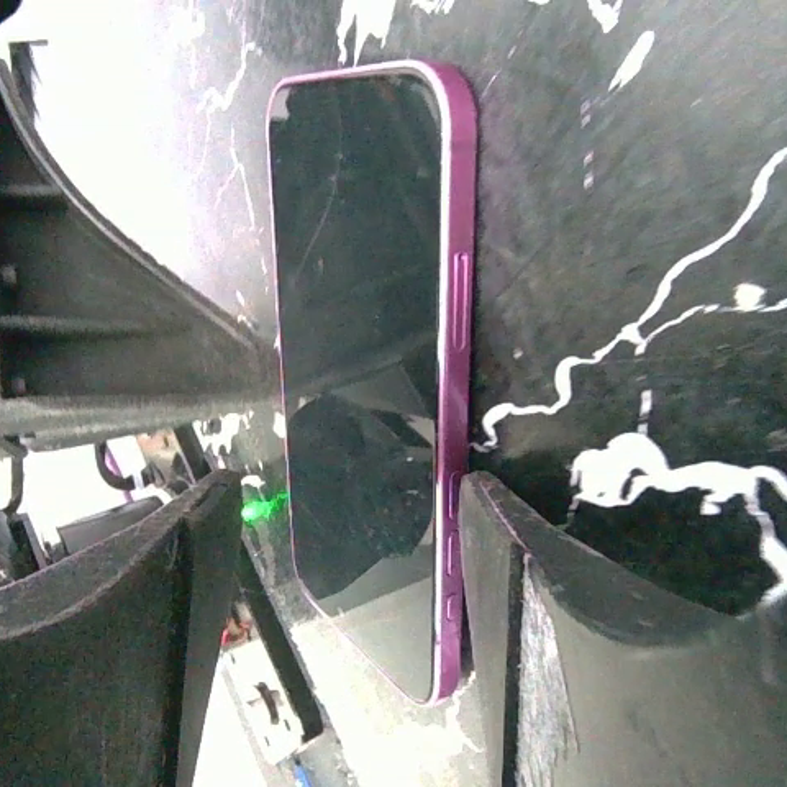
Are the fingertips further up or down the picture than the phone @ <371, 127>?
down
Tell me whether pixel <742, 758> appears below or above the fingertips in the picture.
below
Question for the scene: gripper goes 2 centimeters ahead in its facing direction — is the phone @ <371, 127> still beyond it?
yep
